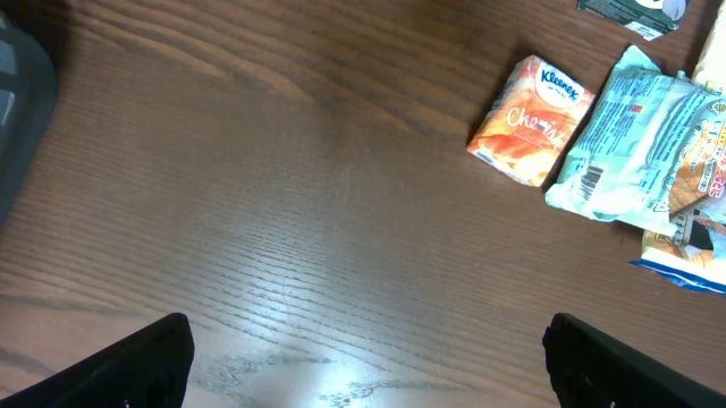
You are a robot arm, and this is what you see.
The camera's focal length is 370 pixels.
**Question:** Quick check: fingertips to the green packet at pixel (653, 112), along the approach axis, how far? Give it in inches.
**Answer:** 7 in forward.

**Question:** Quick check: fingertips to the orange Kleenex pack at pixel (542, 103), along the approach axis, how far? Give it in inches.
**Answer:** 7 in forward.

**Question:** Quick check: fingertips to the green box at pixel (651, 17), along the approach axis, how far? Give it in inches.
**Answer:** 8 in forward.

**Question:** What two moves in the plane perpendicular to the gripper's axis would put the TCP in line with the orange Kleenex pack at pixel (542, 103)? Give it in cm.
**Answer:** You'd move 12 cm right and 3 cm up.

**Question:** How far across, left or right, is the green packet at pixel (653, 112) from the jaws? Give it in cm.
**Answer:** I'd say 19 cm right.

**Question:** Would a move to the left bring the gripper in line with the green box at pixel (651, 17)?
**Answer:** no

